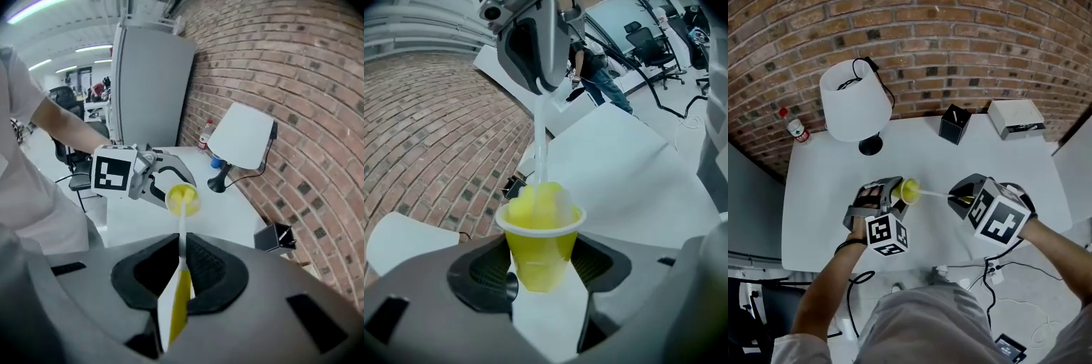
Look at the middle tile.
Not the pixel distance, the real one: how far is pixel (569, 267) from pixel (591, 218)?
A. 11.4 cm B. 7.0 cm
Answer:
A. 11.4 cm
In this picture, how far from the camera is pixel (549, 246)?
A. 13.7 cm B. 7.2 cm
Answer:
B. 7.2 cm
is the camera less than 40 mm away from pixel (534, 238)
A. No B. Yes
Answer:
A. No
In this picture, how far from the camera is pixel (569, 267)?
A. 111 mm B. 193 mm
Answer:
B. 193 mm
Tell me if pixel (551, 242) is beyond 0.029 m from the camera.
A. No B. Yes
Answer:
B. Yes
